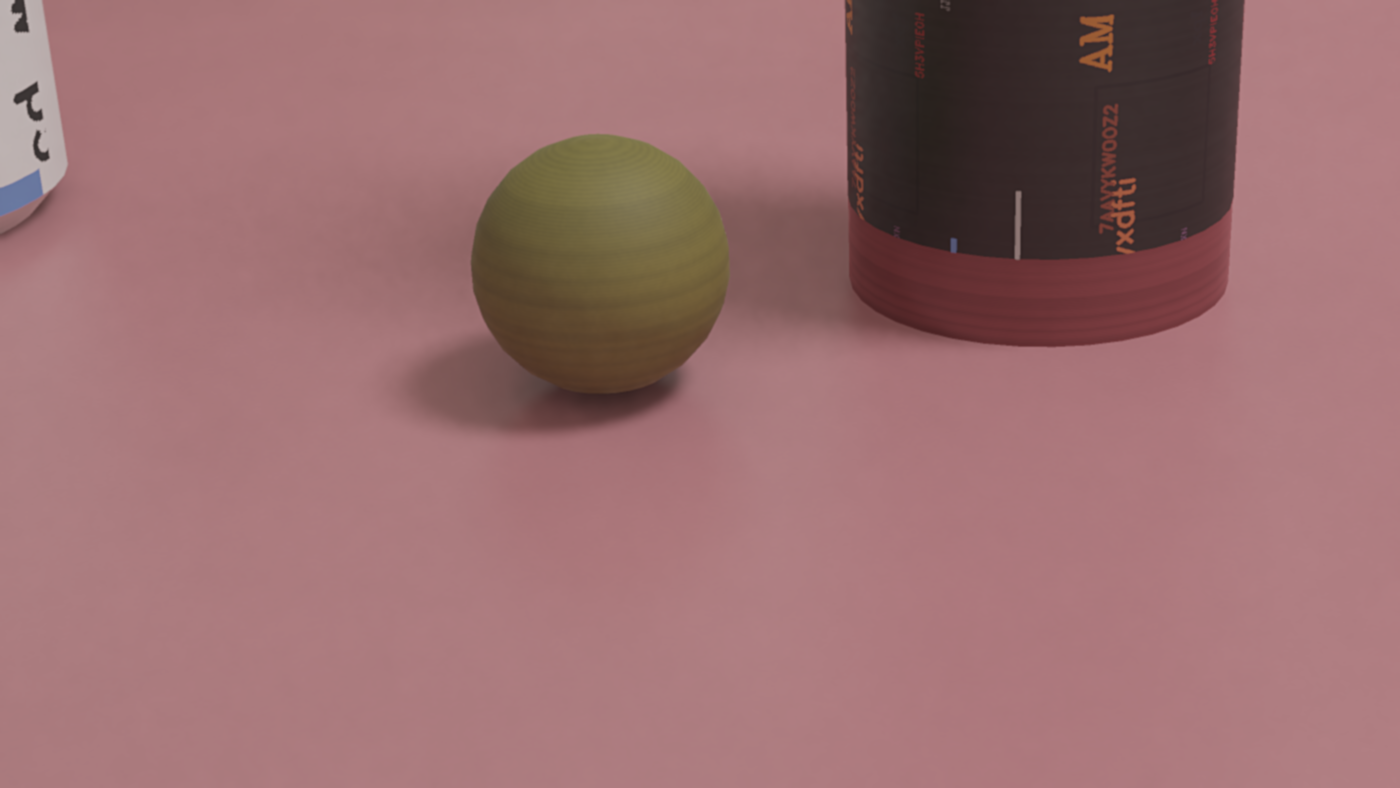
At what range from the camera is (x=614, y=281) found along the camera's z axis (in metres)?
0.342

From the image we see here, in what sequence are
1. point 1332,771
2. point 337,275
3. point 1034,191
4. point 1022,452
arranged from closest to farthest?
point 1332,771
point 1022,452
point 1034,191
point 337,275

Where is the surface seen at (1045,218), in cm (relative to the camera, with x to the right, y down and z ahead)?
(5.4, -2.7, 36.7)

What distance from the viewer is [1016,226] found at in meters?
0.368

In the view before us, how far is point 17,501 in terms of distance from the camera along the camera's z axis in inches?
13.38

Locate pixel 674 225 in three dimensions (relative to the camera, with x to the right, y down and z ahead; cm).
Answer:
(-0.4, -2.5, 34.6)

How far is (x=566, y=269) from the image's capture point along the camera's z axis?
0.342m

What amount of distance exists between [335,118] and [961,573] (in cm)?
23.9

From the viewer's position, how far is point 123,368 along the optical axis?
1.256 ft

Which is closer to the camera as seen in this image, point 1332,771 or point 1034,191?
point 1332,771

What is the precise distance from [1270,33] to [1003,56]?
19.7cm

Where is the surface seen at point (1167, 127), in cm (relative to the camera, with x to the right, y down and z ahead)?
(7.3, -4.1, 36.5)

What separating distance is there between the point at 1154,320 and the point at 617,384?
89 mm

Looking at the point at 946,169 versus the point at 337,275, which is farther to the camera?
the point at 337,275

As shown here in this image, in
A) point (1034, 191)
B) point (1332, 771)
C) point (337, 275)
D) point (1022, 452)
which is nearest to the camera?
point (1332, 771)

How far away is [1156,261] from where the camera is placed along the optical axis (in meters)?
0.374

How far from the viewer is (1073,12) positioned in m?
0.353

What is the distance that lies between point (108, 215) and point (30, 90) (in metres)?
0.028

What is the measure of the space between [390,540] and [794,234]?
12.9 cm

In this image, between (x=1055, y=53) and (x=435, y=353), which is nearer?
(x=1055, y=53)

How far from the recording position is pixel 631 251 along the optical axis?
0.343 metres

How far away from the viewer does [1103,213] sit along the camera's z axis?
367 millimetres
